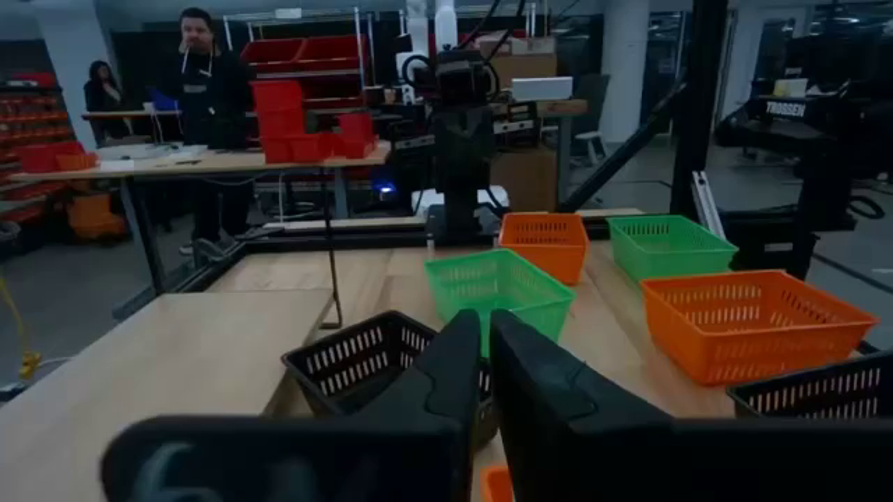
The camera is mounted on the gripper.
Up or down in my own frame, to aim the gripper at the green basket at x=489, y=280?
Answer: down
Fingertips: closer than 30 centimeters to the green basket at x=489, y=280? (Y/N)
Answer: N
